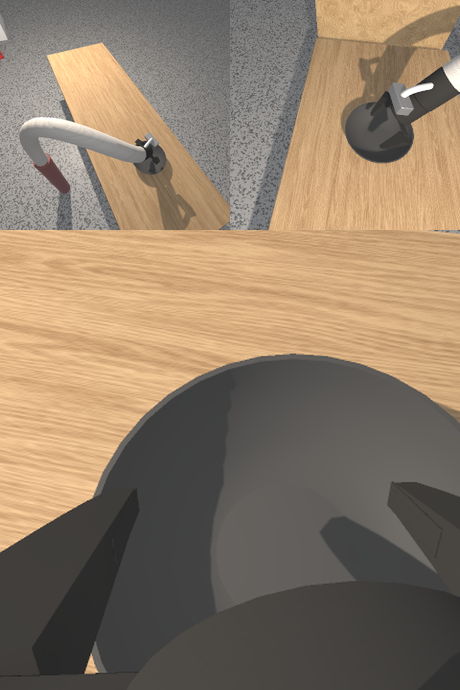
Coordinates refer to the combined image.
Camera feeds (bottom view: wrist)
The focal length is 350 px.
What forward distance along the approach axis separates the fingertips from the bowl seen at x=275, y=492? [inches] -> 2.8 inches
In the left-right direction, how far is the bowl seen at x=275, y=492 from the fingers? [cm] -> right: 1.7 centimetres
